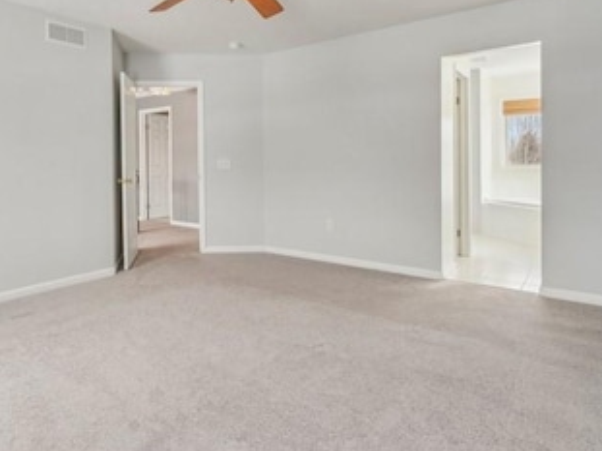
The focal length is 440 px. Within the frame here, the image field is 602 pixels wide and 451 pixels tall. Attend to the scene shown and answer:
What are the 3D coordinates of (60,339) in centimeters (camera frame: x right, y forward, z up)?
(-153, 266, -71)

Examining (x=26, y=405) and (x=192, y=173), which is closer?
(x=26, y=405)

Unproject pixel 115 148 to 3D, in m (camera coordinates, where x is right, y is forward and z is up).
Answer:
(-1.92, 4.19, 0.80)

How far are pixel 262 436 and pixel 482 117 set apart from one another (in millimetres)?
6644

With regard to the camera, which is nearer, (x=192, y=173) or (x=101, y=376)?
(x=101, y=376)

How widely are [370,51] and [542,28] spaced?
1.45m

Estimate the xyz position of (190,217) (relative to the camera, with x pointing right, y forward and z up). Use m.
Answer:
(-1.93, 7.32, 0.16)

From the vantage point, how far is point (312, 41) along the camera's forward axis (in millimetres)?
4835

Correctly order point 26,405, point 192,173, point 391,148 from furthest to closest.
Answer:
point 192,173
point 391,148
point 26,405

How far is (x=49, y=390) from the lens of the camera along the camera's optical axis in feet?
6.84

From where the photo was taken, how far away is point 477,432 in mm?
2103

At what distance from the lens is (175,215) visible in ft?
24.6

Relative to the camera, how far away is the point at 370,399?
2290 mm

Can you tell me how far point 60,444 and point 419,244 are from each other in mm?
3643

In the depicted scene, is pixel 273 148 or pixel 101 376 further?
pixel 273 148

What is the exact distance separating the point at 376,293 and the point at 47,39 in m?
3.56

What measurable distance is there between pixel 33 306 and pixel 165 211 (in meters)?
4.95

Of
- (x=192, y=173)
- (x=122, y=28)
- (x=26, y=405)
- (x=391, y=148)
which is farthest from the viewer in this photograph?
(x=192, y=173)

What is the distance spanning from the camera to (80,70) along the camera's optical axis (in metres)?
3.62

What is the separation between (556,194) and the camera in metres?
4.01

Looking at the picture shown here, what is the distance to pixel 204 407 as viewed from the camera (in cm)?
207

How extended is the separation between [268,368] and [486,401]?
3.33 feet

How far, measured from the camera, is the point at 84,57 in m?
3.63
